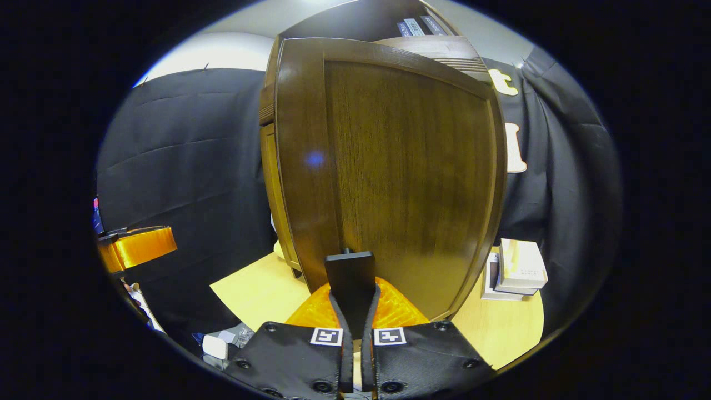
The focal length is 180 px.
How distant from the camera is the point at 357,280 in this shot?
0.110m

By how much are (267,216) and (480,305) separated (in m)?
1.230

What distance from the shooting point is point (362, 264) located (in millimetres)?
109

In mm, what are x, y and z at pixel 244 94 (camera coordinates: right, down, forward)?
(-801, -883, 838)

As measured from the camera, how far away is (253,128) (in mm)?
951

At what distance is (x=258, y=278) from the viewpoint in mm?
588

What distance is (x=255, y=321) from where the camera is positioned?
1.170 ft

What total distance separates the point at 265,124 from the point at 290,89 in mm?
364

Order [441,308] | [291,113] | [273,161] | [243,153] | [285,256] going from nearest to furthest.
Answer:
[291,113], [441,308], [273,161], [285,256], [243,153]

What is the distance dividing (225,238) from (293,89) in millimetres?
1156

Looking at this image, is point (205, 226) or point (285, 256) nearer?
point (285, 256)

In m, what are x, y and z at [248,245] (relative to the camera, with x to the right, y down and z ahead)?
(-0.713, 0.312, 0.991)

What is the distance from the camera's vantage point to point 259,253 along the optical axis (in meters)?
1.045

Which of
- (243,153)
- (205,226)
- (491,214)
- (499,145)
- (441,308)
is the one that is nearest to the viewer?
(499,145)

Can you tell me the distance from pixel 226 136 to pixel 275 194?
85.3 centimetres

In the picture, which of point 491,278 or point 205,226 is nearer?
point 491,278

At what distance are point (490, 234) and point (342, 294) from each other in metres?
0.235

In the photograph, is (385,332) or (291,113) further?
(291,113)

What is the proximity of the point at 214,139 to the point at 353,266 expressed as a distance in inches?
47.61

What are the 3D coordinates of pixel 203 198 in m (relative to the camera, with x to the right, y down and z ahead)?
(-0.910, -0.037, 0.766)

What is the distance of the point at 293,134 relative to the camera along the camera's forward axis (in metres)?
0.110

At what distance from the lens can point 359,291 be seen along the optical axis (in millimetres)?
111

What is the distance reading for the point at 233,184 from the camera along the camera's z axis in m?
0.913
